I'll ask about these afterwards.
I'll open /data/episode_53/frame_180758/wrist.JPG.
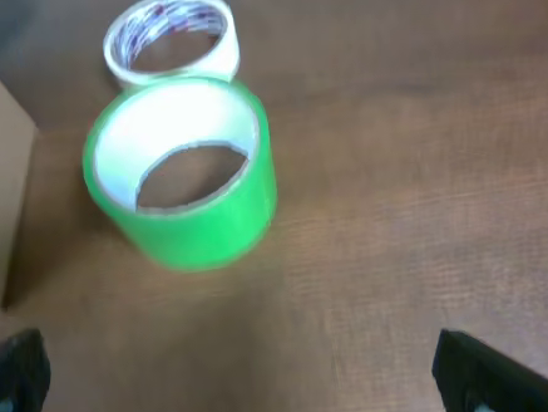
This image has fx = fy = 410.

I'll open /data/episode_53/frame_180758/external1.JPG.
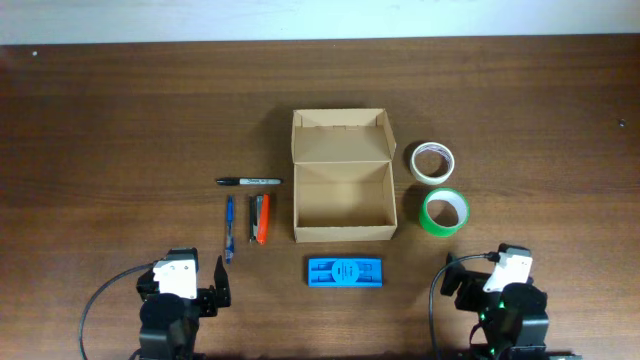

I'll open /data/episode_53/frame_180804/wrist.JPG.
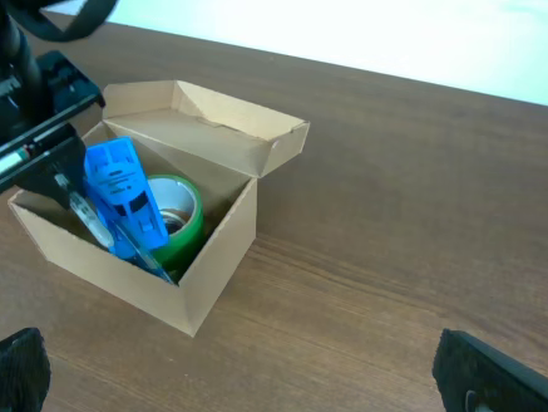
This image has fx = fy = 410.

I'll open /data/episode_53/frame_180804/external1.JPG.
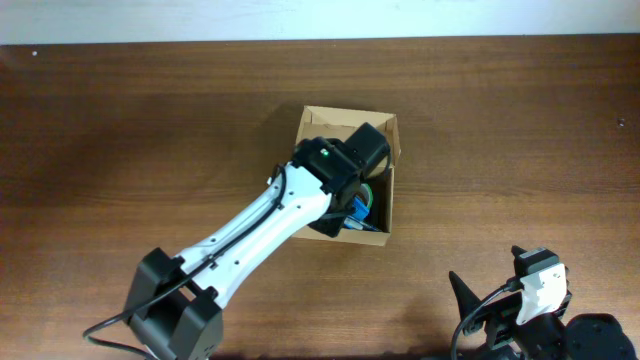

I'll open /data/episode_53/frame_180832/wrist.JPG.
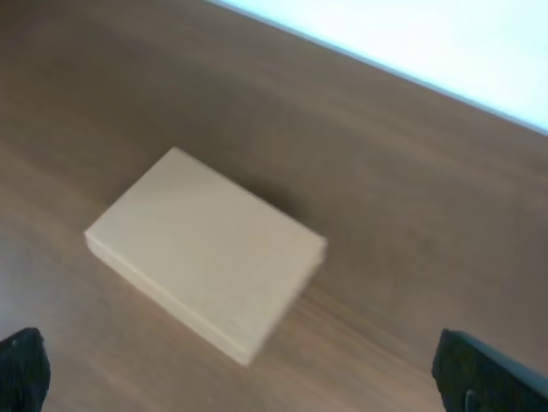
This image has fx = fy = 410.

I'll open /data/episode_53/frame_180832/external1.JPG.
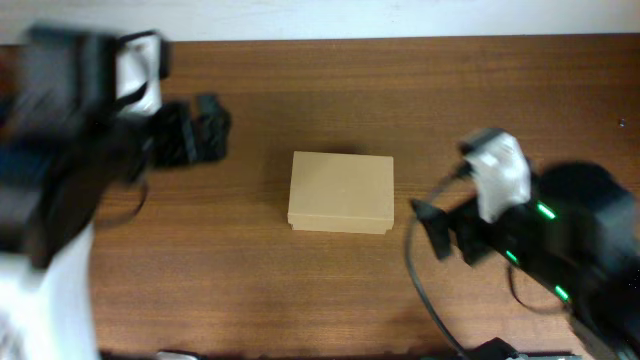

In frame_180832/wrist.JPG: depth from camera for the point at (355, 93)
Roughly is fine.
roughly 64 centimeters
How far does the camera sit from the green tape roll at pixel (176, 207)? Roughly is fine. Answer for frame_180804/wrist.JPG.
roughly 43 centimeters
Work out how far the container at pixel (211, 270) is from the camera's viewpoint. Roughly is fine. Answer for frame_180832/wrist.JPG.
roughly 38 centimeters
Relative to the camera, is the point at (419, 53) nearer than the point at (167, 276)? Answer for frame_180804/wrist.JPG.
no
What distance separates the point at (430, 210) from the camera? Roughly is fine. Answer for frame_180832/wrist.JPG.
roughly 56 centimeters
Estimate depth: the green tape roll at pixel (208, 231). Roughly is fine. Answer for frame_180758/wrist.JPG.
roughly 18 centimeters
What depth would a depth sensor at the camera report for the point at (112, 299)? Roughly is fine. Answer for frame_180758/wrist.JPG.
roughly 20 centimeters
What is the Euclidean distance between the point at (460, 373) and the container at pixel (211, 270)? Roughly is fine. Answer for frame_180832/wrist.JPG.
roughly 31 centimeters
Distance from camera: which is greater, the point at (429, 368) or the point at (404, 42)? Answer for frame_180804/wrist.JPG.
the point at (404, 42)
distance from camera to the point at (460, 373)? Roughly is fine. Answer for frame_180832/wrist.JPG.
roughly 9 centimeters
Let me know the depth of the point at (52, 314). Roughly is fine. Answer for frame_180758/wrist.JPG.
roughly 20 centimeters
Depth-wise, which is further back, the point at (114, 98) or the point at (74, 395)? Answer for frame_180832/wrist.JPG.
the point at (114, 98)
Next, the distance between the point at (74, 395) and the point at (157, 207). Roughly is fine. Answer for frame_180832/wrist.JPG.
roughly 22 centimeters
